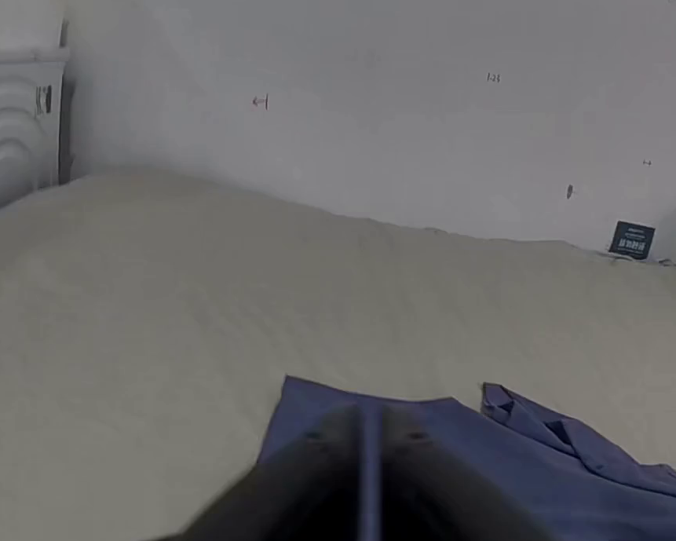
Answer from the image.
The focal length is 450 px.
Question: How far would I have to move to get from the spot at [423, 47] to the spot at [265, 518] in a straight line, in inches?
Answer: 50.2 inches

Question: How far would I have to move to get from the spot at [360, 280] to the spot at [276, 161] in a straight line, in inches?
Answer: 23.3 inches

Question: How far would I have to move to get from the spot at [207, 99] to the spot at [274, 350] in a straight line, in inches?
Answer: 35.8 inches

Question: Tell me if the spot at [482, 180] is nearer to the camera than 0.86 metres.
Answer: no

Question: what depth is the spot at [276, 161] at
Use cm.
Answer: 127.5 centimetres

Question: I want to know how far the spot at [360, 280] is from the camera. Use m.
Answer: 0.843 metres

